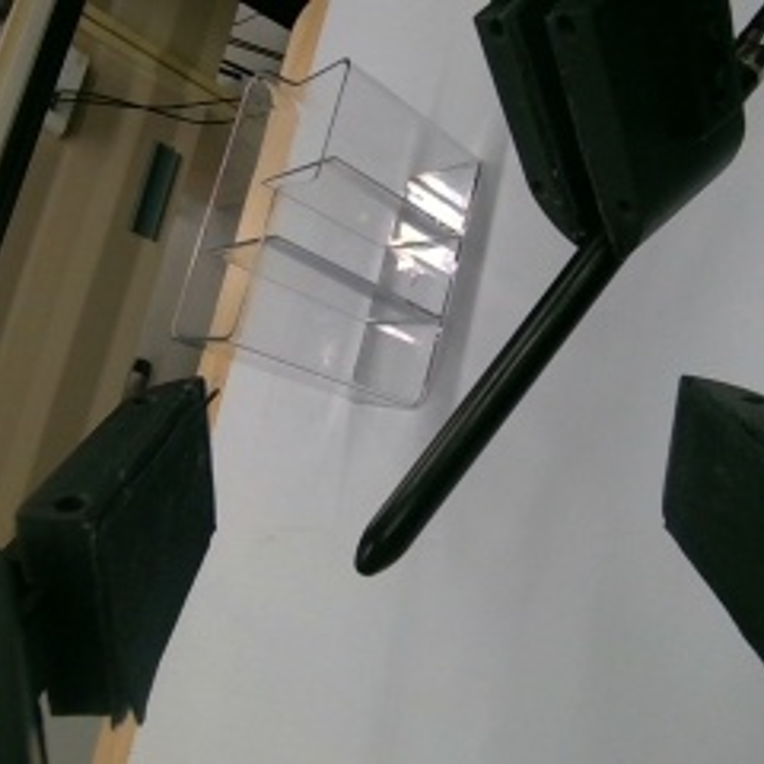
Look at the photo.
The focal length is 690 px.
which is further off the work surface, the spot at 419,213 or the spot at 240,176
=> the spot at 240,176
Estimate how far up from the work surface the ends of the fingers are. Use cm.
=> about 13.4 centimetres
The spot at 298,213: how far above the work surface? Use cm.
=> about 8.9 centimetres
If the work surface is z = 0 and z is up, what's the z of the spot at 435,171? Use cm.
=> about 2.7 centimetres
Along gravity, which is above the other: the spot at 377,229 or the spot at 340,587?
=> the spot at 377,229
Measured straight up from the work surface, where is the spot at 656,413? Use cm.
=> about 0.0 centimetres
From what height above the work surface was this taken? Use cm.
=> about 21.2 centimetres
